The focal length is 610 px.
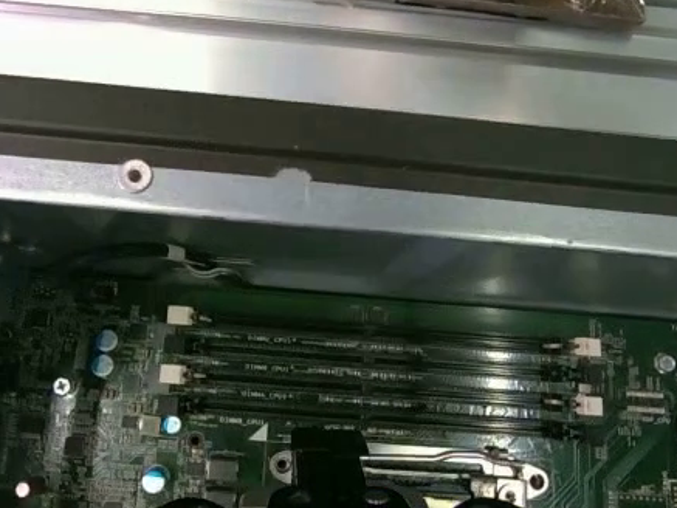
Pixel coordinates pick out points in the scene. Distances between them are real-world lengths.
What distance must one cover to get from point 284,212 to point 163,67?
0.662 ft

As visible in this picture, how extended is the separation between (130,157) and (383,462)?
175 millimetres

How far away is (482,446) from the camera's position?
23.7 centimetres

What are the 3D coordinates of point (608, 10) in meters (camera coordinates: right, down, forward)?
(0.129, -0.117, 0.296)

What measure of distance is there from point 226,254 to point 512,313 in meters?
0.117

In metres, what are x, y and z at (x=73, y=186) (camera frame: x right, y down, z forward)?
(-0.039, -0.010, 0.086)

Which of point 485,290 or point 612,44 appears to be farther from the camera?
point 612,44

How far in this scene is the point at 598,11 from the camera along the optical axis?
0.295 m

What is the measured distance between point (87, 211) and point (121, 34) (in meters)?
0.202

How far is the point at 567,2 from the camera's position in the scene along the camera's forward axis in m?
0.294

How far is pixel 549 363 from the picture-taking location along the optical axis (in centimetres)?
24.4

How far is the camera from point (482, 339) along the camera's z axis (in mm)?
244

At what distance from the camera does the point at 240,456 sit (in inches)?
8.91

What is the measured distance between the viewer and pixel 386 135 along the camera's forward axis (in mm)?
93

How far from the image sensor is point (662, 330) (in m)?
0.257

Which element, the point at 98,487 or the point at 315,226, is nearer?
the point at 315,226

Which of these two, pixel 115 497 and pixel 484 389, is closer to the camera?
pixel 115 497

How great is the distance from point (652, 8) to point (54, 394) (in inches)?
12.78

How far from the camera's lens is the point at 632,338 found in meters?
0.255

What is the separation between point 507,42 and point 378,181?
0.234 metres

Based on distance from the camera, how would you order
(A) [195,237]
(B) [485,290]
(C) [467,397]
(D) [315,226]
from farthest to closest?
(C) [467,397] → (B) [485,290] → (A) [195,237] → (D) [315,226]

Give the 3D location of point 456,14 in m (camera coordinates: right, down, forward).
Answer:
(0.057, -0.116, 0.295)

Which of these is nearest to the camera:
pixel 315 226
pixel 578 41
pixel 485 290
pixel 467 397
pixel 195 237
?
pixel 315 226
